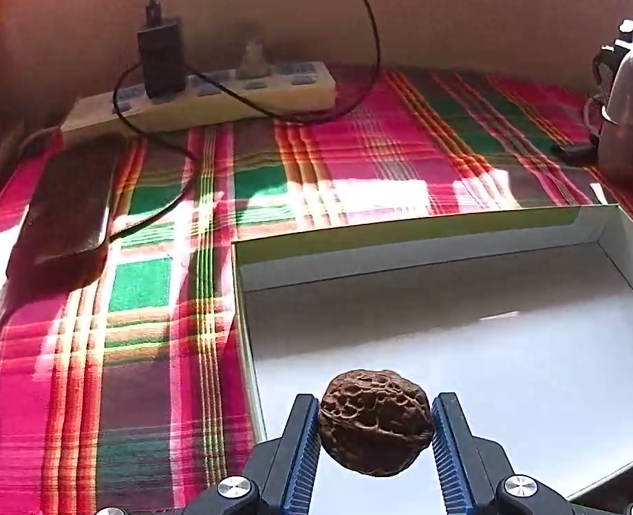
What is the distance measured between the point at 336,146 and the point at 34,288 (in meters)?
0.239

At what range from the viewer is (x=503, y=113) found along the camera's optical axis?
40.3cm

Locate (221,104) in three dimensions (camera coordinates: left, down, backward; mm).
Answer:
(86, -135, -351)

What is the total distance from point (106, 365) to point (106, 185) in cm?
14.2

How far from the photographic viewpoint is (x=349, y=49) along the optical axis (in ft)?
1.505

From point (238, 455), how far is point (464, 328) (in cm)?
12.4

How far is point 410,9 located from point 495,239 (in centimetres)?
34.7

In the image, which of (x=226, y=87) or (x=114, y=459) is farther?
(x=226, y=87)

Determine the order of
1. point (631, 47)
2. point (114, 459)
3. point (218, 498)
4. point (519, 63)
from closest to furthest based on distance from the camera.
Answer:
1. point (218, 498)
2. point (114, 459)
3. point (631, 47)
4. point (519, 63)

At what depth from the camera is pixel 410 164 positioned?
0.313 metres

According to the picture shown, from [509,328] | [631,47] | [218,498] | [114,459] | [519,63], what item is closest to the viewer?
[218,498]

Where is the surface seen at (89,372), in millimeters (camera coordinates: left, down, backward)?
(115, 53, -185)

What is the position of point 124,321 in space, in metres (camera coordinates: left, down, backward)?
(0.102, 0.031, -0.206)

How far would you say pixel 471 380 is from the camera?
18.0 cm

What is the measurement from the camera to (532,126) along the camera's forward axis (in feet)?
1.271

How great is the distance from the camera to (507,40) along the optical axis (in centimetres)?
46.0

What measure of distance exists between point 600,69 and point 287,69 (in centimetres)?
31.5

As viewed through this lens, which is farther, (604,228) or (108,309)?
(604,228)

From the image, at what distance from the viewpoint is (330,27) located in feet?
1.431

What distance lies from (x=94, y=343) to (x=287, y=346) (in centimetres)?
10.3

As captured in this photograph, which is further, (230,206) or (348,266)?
(230,206)

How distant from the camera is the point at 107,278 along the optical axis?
8.94 inches

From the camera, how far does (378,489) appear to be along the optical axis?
0.146m
